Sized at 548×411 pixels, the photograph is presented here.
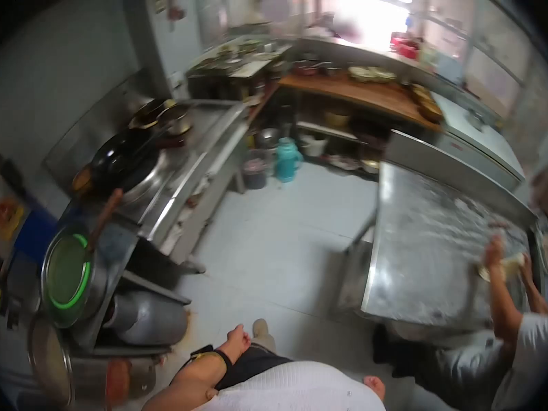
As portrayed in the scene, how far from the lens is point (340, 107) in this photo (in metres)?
1.446

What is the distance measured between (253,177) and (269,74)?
38.78 inches

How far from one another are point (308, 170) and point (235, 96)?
34.56 inches

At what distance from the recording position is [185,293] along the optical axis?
1.231m

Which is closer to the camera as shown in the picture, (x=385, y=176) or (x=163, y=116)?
(x=385, y=176)

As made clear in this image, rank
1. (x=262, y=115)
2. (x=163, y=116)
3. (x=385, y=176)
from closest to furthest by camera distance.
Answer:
1. (x=385, y=176)
2. (x=163, y=116)
3. (x=262, y=115)

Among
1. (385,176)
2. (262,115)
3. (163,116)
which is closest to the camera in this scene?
(385,176)

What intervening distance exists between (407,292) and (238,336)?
0.504m

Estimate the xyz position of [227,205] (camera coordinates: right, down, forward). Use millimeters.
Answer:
(-362, 0, 1618)

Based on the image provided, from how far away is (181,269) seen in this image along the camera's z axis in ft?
4.083

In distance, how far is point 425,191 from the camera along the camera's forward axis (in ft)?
2.241

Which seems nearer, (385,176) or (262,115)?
(385,176)

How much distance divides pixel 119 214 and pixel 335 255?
1.210m

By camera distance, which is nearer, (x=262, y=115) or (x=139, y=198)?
(x=139, y=198)

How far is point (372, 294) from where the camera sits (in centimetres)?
50.0

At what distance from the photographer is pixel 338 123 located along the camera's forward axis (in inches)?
59.87

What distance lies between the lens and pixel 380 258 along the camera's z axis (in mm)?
559

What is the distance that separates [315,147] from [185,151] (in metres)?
1.067

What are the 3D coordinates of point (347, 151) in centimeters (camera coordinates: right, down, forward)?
(61.6, -45.3, 165.3)

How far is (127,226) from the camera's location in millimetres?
656

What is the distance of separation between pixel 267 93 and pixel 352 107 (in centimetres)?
72.4

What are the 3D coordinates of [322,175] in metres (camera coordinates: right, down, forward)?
(0.419, -0.259, 1.779)

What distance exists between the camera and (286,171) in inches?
64.80
